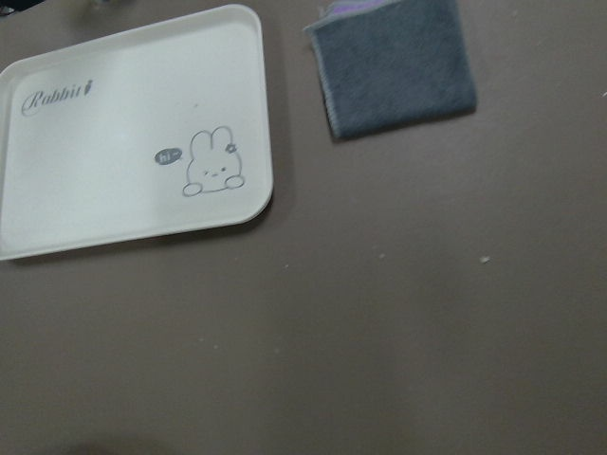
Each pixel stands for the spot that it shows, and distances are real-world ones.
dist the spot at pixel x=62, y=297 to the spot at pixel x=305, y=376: 9.6 inches.
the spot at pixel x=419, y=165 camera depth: 14.3 inches.
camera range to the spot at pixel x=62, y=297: 16.2 inches.
